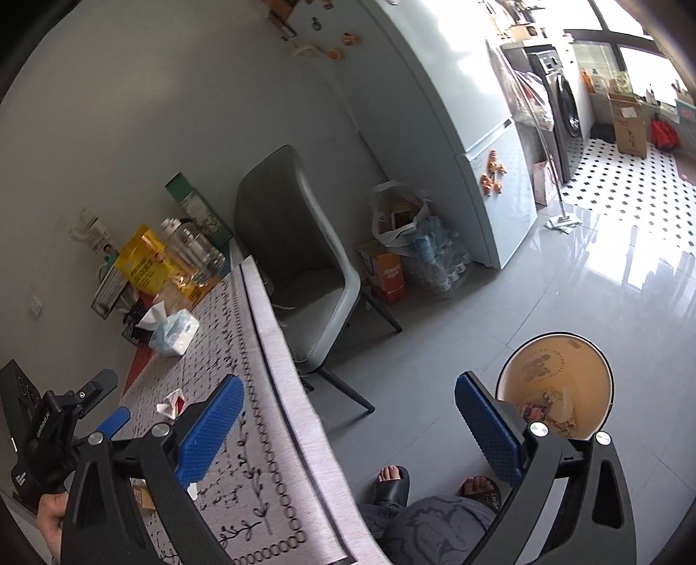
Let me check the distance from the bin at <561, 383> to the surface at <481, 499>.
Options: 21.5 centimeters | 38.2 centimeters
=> 38.2 centimeters
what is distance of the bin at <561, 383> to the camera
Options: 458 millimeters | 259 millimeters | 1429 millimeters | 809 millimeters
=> 458 millimeters
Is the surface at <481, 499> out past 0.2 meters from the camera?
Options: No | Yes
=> Yes
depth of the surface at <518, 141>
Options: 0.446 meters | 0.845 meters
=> 0.845 meters
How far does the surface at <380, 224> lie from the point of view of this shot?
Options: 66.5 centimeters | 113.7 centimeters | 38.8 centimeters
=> 113.7 centimeters
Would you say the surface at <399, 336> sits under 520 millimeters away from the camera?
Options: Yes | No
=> No
